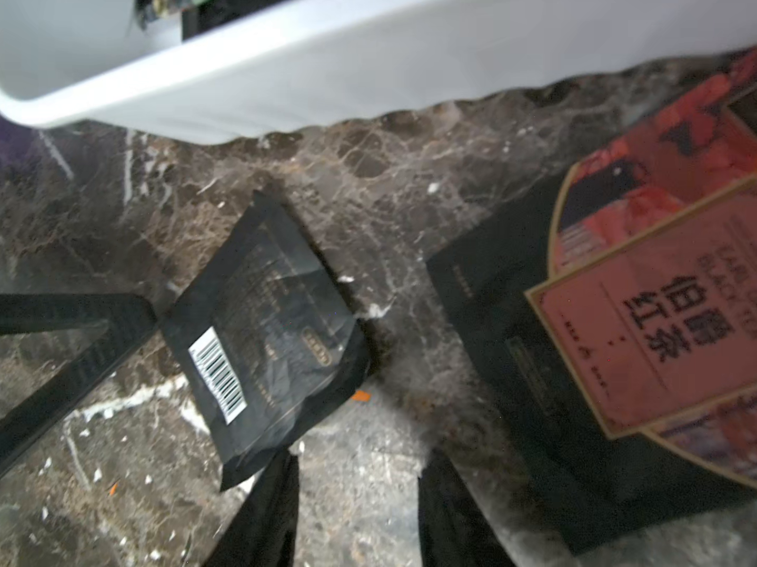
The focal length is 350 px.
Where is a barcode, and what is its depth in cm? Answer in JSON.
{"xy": [218, 375], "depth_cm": 15.0}
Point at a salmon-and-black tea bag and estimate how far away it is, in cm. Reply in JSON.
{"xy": [674, 318], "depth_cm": 8.2}
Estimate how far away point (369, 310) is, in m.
0.121
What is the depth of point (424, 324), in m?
0.112
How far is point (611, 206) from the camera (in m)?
0.089
